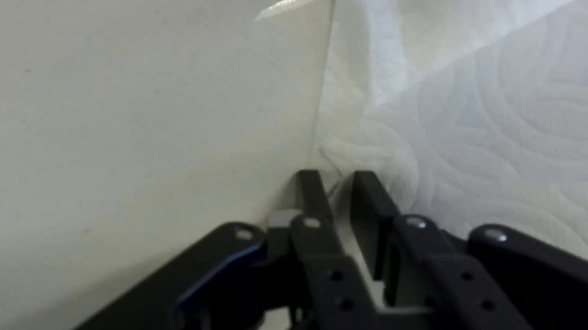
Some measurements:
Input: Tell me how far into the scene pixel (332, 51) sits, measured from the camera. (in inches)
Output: 6.1 in
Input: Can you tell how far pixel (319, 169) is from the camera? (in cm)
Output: 17.1 cm
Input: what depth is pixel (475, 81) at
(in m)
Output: 0.171 m
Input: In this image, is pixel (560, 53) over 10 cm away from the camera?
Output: yes
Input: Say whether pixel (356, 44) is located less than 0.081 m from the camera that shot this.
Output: no
